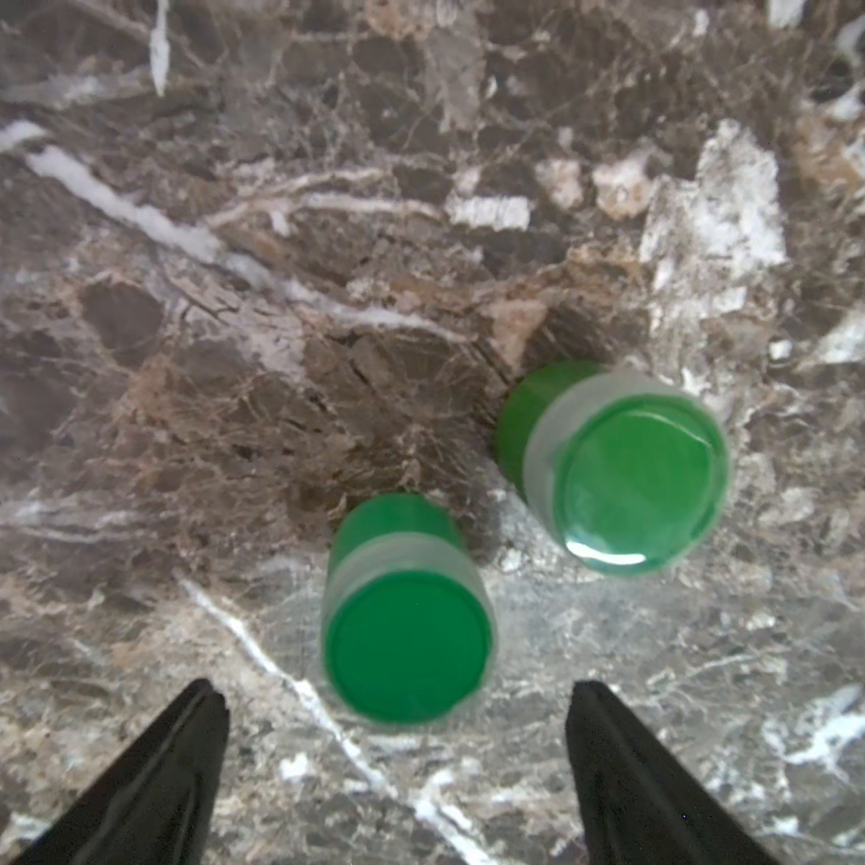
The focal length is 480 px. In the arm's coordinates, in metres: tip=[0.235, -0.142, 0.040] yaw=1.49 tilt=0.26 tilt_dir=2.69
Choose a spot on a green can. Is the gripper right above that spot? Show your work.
Green can: at (409, 614)
Where the gripper would land: (385, 612)
Gap right in the picture ≈ 0.001 m
Gap up in the picture ≈ 0.022 m
Picture right, in the arm's axes = (cos(yaw), sin(yaw)) = (cos(1.49), sin(1.49)) = (0.081, 0.997)
Picture up, in the arm's axes = (-sin(yaw), cos(yaw)) = (-0.997, 0.081)
Move = gap right × picture right + gap up × picture up = 0.001 × (0.081, 0.997) + 0.022 × (-0.997, 0.081) = (-0.022, 0.003) m
New position = tip + move = (0.235, -0.142) + (-0.022, 0.003) = (0.213, -0.139) m
Distance to move = √((-0.022)² + 0.003²) = 0.022 m
Lined up (within 0.02 m)? 0.022 ≥ 0.02, so no
